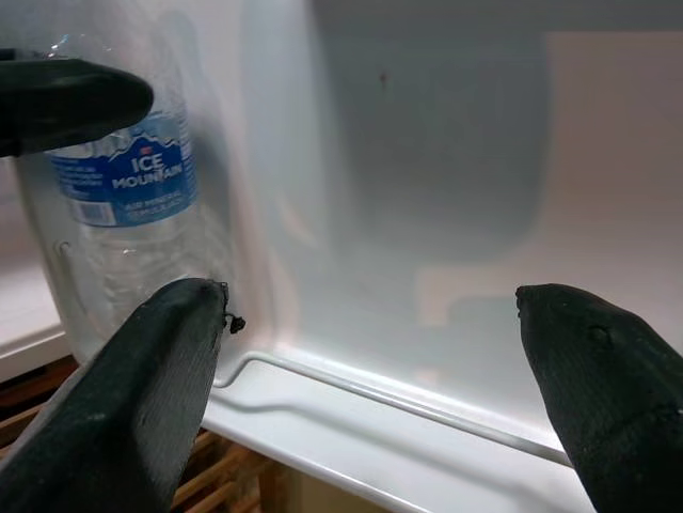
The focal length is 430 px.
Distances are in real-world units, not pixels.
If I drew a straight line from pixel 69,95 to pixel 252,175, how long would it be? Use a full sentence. As the crow flies, pixel 69,95 to pixel 252,175 is 9.5 cm.
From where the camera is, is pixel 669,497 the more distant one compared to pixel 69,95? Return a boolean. false
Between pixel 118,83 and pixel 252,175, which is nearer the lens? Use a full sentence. Depth-wise, of pixel 252,175 and pixel 118,83, the nearer is pixel 118,83.
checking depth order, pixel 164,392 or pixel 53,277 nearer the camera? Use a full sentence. Of pixel 53,277 and pixel 164,392, the one nearer the lens is pixel 164,392.
